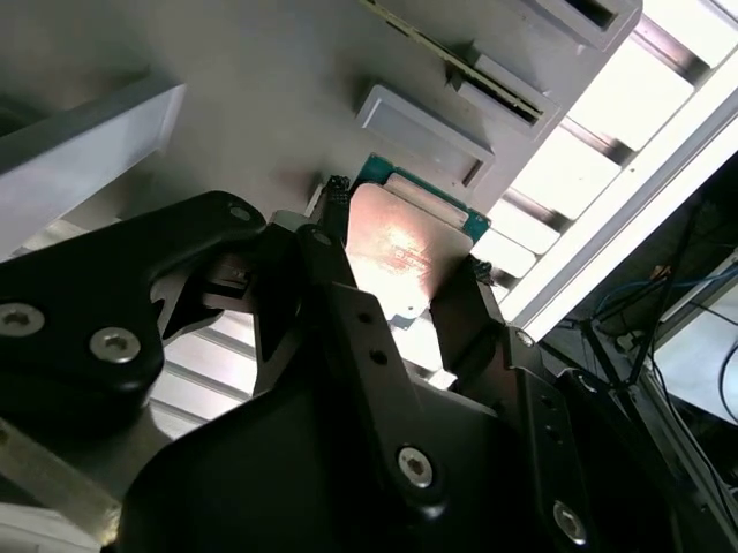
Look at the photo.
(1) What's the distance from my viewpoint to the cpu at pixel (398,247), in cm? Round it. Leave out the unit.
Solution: 14
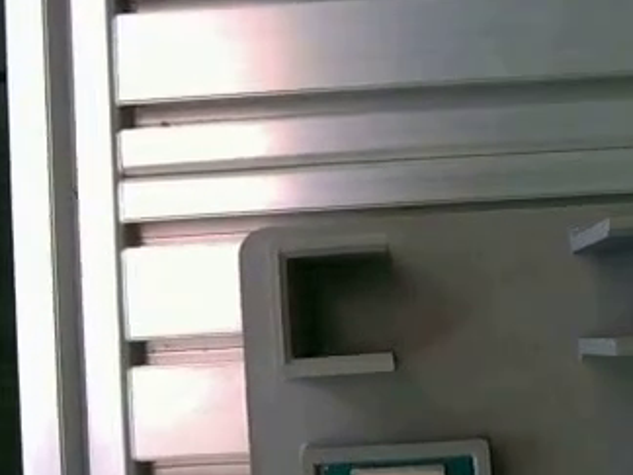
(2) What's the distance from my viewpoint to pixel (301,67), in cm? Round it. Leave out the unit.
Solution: 27
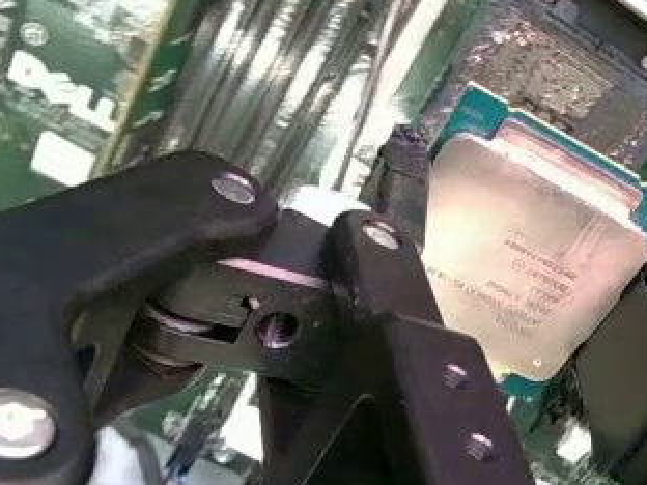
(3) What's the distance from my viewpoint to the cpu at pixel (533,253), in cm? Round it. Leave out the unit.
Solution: 14
